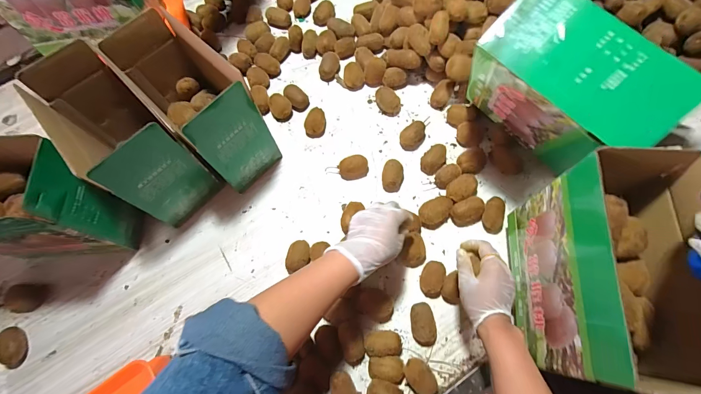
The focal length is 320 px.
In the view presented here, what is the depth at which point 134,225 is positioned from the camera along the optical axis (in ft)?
1.92

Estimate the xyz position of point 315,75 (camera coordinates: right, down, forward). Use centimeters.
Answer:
(-8.1, -28.8, 75.6)

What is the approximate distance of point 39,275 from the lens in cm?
58.8

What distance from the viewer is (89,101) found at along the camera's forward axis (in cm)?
57.3

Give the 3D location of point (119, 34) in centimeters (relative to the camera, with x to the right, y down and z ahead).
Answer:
(-36.8, -25.9, 51.3)

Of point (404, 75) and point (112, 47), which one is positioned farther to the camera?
point (404, 75)

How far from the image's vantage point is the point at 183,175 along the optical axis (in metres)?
0.55

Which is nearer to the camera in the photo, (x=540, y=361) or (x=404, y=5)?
(x=540, y=361)

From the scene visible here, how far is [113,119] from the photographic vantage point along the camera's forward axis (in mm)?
628

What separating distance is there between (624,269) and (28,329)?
0.90 meters

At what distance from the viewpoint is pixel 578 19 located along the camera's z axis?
39.2cm

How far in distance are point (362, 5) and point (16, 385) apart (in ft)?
3.29

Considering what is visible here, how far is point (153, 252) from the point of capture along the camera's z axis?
1.983ft

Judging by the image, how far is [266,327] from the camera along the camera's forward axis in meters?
0.31

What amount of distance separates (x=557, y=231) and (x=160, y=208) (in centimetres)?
61.7

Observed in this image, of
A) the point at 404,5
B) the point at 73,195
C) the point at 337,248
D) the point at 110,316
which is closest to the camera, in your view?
the point at 337,248

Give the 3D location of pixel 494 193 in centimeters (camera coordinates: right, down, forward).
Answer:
(27.8, -0.7, 62.1)

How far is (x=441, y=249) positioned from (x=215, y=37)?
2.407ft

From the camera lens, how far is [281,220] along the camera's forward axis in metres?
0.63

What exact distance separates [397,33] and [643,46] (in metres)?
0.45

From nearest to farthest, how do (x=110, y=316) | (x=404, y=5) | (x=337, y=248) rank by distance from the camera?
1. (x=337, y=248)
2. (x=110, y=316)
3. (x=404, y=5)

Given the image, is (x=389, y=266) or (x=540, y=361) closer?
(x=540, y=361)

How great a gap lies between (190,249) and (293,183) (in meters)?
0.23
